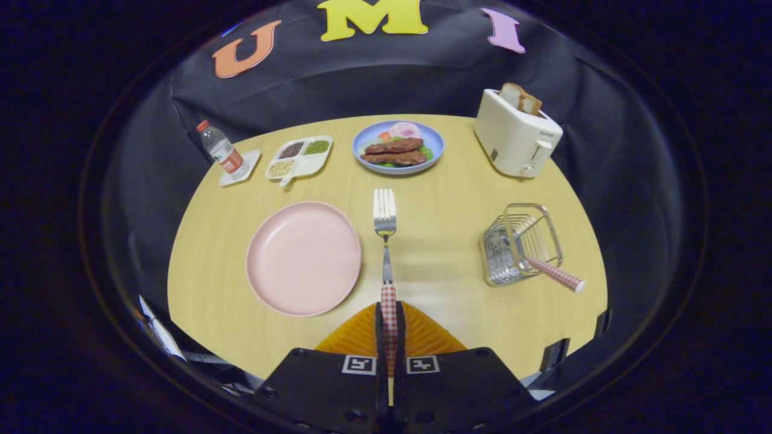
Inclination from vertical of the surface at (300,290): 87°
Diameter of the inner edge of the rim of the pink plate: 19.7 cm
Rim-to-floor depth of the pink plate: 2.1 cm
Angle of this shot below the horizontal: 59°
